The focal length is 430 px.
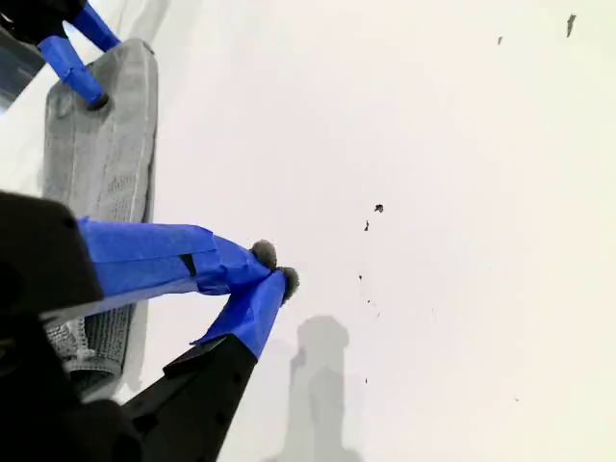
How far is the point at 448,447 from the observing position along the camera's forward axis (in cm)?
12.6

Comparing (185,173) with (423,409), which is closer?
(423,409)

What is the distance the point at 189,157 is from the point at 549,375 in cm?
21.2

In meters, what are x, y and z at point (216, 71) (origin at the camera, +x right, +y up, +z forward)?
(-0.060, 0.100, 0.276)

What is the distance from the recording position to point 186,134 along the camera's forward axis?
0.883 ft

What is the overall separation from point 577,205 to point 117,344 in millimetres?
206

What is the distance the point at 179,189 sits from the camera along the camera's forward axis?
25.1 centimetres

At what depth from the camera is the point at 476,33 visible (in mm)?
168

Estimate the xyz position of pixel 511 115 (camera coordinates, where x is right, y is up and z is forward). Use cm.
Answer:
(6.8, 3.9, 14.9)

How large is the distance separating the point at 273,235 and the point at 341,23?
0.368 ft

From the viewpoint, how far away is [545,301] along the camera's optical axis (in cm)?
12.5

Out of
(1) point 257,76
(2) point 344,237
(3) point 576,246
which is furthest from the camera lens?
(1) point 257,76

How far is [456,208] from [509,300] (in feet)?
0.118

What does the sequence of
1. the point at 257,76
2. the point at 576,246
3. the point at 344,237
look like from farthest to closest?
the point at 257,76
the point at 344,237
the point at 576,246

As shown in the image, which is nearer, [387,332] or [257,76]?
[387,332]

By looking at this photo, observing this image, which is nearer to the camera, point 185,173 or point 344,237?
point 344,237

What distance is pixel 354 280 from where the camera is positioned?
163 mm

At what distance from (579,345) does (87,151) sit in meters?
0.332

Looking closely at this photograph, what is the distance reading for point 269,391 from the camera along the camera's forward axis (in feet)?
0.551

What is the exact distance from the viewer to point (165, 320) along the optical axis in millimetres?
214

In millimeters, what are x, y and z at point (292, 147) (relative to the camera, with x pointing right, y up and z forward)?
(-9, 40, 210)

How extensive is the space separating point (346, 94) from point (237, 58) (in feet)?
0.328

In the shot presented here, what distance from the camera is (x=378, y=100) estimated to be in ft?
0.615
